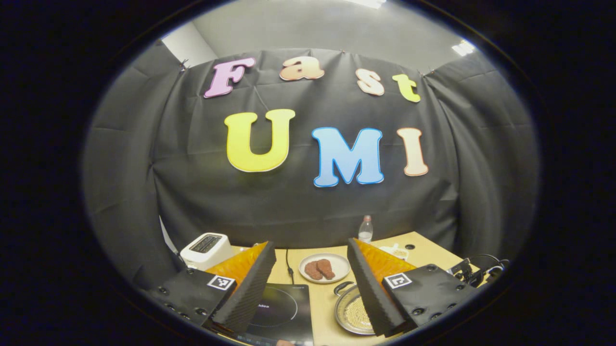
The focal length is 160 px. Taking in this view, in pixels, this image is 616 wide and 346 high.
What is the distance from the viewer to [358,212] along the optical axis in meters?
0.681

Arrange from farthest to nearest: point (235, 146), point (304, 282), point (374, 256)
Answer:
point (235, 146)
point (304, 282)
point (374, 256)

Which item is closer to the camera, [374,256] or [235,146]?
[374,256]

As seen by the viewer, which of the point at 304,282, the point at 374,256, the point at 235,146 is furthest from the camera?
the point at 235,146

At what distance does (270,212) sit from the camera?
665mm

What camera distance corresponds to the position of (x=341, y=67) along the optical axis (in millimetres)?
681

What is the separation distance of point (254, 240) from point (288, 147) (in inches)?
21.37

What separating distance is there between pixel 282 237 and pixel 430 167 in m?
0.933

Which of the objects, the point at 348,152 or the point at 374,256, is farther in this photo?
the point at 348,152

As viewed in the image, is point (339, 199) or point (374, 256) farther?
point (339, 199)

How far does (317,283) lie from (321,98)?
36.15 inches

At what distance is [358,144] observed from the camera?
673 millimetres

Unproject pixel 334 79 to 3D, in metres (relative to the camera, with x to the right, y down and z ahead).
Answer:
(0.149, -0.589, 0.682)

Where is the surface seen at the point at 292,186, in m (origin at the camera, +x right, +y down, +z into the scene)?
(-0.064, 0.059, 0.663)

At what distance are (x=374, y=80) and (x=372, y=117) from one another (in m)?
0.337

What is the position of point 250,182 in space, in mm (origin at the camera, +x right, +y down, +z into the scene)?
(-248, 41, 648)

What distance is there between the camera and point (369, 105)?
2.274 feet

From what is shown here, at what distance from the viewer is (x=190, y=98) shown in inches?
24.05

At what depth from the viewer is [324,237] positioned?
2.277ft

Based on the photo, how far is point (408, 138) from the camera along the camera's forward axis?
684 mm

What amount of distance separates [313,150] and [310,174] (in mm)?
121

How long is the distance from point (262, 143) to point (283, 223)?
430 millimetres

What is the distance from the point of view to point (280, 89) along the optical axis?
67.5 cm
